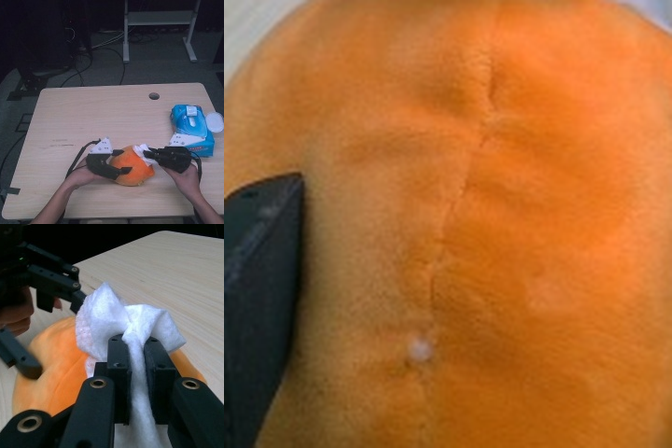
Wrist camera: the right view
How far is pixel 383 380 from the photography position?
0.076 metres

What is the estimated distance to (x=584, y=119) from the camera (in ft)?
0.273

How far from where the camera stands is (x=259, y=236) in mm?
75

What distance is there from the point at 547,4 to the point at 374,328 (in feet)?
0.175

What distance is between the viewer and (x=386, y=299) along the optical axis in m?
0.078

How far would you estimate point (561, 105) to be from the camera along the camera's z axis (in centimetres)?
8.3

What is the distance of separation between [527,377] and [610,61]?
0.046 meters

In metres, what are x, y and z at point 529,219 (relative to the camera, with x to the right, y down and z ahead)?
(0.010, -0.001, 0.078)

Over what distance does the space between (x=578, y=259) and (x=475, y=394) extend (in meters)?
0.020

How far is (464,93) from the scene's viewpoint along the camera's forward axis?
85mm

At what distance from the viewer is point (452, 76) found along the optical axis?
8.6cm

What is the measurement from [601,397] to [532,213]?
0.075 ft

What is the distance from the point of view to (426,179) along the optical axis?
81 millimetres

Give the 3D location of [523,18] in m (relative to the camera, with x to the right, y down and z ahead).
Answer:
(0.011, -0.030, 0.088)

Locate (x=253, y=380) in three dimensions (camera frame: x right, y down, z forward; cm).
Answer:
(-2.2, 1.8, 7.4)

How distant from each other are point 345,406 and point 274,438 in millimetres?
14

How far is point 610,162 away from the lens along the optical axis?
8.2 cm

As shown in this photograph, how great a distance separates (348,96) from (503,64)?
24 millimetres
